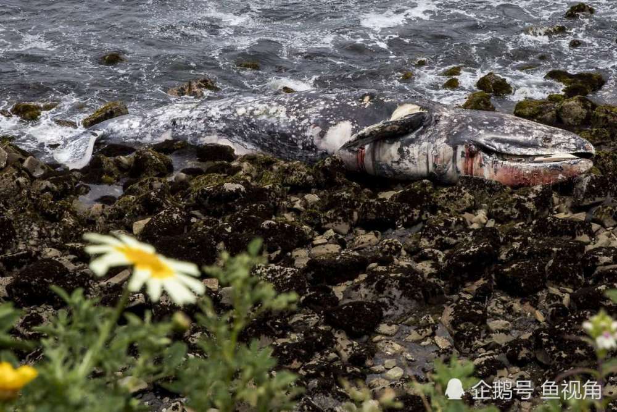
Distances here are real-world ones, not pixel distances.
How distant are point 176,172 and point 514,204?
17.5ft

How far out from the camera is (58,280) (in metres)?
6.79

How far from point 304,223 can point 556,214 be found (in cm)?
309

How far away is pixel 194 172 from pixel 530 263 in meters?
5.77

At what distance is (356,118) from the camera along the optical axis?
35.3 ft

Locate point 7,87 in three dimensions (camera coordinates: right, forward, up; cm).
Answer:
(-688, 1537, 270)

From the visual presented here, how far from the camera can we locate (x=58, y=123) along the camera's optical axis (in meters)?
13.5

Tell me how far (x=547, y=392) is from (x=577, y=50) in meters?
14.4

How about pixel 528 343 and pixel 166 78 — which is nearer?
pixel 528 343

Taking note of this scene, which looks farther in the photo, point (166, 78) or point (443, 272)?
point (166, 78)

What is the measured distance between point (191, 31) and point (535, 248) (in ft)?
49.7

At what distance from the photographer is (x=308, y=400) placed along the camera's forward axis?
485cm

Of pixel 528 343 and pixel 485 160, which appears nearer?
pixel 528 343

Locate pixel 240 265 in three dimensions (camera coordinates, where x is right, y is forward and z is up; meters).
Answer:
(-0.23, 2.25, -0.20)

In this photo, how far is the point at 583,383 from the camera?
15.8 ft

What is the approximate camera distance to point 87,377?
465cm

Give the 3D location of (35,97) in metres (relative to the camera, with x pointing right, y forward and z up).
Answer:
(-6.04, 14.89, 2.39)

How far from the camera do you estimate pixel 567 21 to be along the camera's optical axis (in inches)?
771

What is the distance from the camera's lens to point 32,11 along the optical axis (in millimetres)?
21188

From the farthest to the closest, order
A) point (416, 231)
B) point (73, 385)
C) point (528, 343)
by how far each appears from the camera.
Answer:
point (416, 231) → point (528, 343) → point (73, 385)

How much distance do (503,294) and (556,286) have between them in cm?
50

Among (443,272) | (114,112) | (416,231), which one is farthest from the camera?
(114,112)

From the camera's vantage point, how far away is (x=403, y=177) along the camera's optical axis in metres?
10.2
